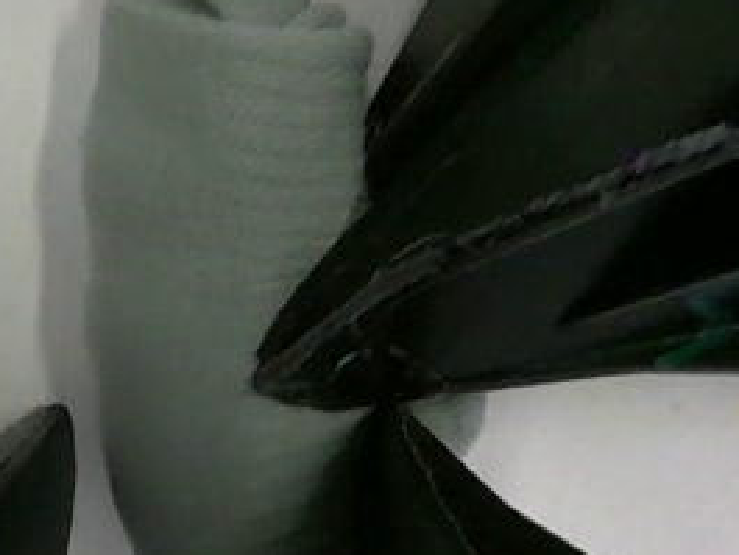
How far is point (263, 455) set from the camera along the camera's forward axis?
0.433 feet

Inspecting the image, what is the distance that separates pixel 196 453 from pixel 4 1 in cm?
6.0

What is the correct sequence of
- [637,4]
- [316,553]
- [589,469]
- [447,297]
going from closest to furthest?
1. [637,4]
2. [447,297]
3. [316,553]
4. [589,469]

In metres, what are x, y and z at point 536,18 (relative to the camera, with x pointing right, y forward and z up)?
(0.017, 0.113, 0.026)

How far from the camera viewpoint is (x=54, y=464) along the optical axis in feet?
0.435

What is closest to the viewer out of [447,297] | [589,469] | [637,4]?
[637,4]

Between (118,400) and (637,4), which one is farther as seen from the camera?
(118,400)

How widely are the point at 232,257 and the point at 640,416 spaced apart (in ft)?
0.273

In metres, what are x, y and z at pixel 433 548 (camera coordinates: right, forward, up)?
(0.006, 0.101, -0.025)

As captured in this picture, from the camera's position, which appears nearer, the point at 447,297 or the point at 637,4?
the point at 637,4

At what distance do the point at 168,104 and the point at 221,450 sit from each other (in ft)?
0.138

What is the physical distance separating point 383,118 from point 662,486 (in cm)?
9.1

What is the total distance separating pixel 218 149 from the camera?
0.386 ft

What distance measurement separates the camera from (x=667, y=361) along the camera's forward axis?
12.6 cm

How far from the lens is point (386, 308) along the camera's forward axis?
0.381 feet

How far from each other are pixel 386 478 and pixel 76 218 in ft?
0.171

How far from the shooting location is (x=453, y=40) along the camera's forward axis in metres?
0.117

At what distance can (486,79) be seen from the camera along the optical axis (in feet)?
0.387

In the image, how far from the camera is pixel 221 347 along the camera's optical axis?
0.420 feet

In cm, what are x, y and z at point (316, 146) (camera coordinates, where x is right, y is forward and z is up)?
(-0.6, 11.9, 1.4)

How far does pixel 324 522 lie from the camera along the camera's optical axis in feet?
0.453
